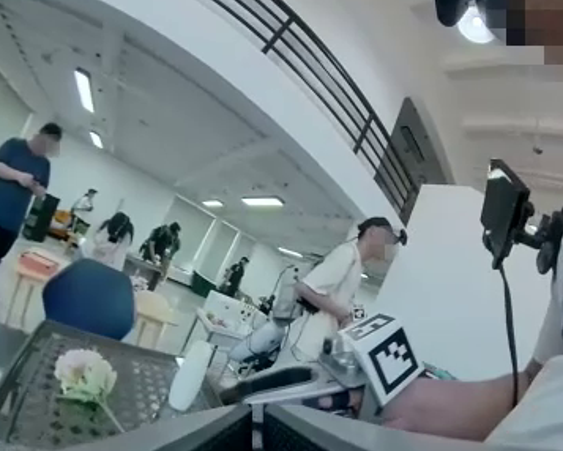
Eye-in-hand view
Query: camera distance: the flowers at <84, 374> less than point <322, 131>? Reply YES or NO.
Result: YES
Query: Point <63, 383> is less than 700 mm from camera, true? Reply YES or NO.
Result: YES
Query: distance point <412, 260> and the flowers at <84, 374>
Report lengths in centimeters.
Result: A straight line from point <412, 260> to the flowers at <84, 374> would be 384.4 cm long.
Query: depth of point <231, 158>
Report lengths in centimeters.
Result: The distance from the camera to point <231, 158> is 379.1 cm.
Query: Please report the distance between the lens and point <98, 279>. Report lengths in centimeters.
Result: The estimated depth of point <98, 279> from the camera is 91.9 cm.
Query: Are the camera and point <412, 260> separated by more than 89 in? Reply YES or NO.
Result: YES
